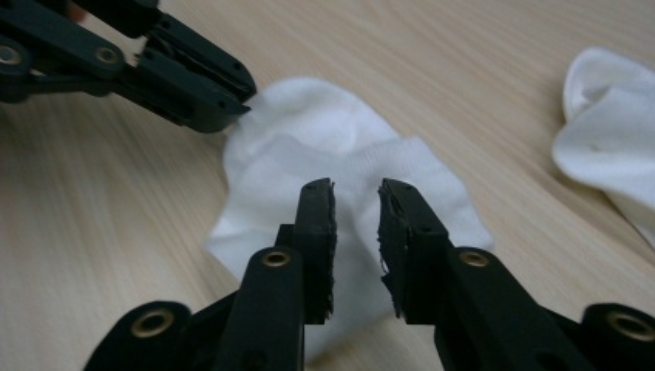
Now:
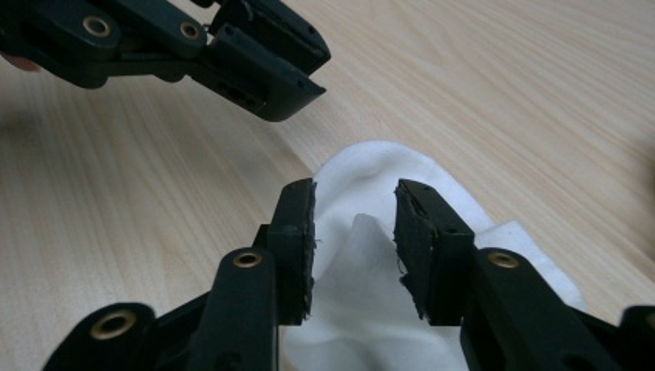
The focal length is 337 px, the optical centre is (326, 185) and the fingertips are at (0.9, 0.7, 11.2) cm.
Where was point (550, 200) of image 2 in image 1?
[466, 130]
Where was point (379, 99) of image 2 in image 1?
[315, 51]
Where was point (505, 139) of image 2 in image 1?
[431, 82]
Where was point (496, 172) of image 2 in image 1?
[419, 109]
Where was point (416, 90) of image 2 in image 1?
[351, 43]
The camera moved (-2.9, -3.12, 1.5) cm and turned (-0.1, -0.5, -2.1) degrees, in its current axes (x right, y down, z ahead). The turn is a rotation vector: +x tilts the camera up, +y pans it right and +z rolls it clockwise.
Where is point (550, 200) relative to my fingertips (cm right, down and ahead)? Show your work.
Same point in image 1: (466, 130)
Lens distortion: small
Corrected for the turn = (466, 130) rotated by (0.1, 0.5, 2.1) degrees = (471, 134)
Parallax in x = 471 - 550 = -79 px
Pixels from centre = 471 - 326 = 145 px
Depth = (focal length · move right - pixels from centre · move ahead) / parallax = (337 · (-2.9) - 145 · 1.5) / (-79) = (-977.3 - 217.5) / (-79) = -1194.8 / (-79) = 15.1 cm
Right of the camera = (x - centre x) · depth / focal length = (550 - 326) · 15.1 / 337 = 10.0 cm
Down from the camera = (y - centre y) · depth / focal length = (200 - 185) · 15.1 / 337 = 0.7 cm
From the fingertips = (right, down, depth) - fingertips = (10.0, 0.7, 15.1) - (0.9, 0.7, 11.2) = (9.1, 0.0, 3.9) cm
Is that point where the fingertips would close? no
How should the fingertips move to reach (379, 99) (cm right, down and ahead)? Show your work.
Same point in image 1: (315, 51)
Lens distortion: small
Corrected for the turn = (315, 51) rotated by (0.1, 0.5, 2.1) degrees = (323, 50)
Parallax in x = 323 - 379 = -56 px
Pixels from centre = 323 - 326 = -3 px
Depth = (focal length · move right - pixels from centre · move ahead) / parallax = (337 · (-2.9) - (-3) · 1.5) / (-56) = (-977.3 - (-4.5)) / (-56) = -972.8 / (-56) = 17.4 cm
Right of the camera = (x - centre x) · depth / focal length = (379 - 326) · 17.4 / 337 = 2.7 cm
Down from the camera = (y - centre y) · depth / focal length = (99 - 185) · 17.4 / 337 = -4.4 cm
From the fingertips = (right, down, depth) - fingertips = (2.7, -4.4, 17.4) - (0.9, 0.7, 11.2) = (1.8, -5.1, 6.2) cm
Is that point where the fingertips would close? no
